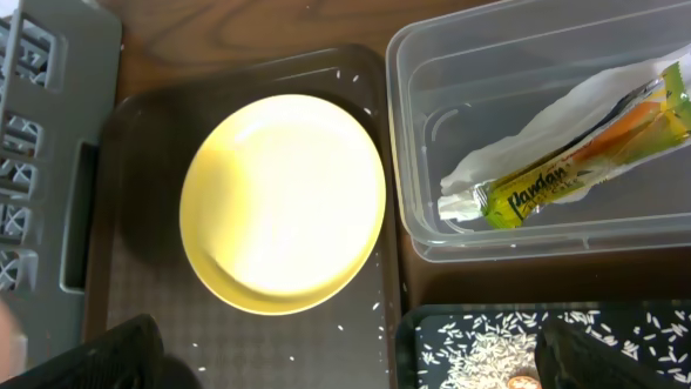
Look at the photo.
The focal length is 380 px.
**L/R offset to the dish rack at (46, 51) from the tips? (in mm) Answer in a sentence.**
I need to move sideways to line up with the dish rack at (46, 51), and the move is 289mm to the left.

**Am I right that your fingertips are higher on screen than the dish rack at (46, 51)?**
No.

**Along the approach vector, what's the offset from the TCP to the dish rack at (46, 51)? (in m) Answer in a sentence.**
The forward distance from the fingertips along the approach axis to the dish rack at (46, 51) is 0.320m.

